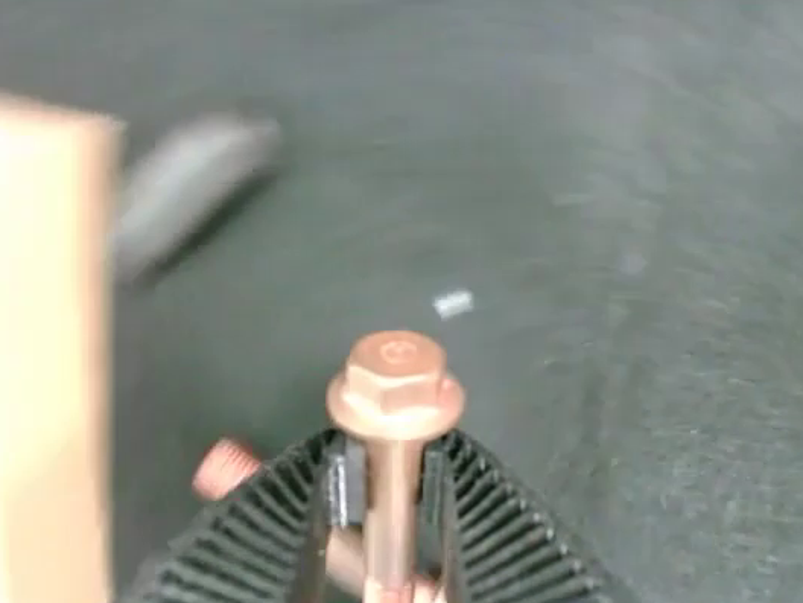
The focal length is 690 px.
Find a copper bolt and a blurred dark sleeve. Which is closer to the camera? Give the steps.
Copper bolt: at (391, 494), depth ≈ 12.6 cm
Blurred dark sleeve: at (189, 180), depth ≈ 15.3 cm
Depths: 12.6 < 15.3
Closer: copper bolt
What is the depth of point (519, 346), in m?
0.155
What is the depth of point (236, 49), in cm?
14.4
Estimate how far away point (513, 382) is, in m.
0.159
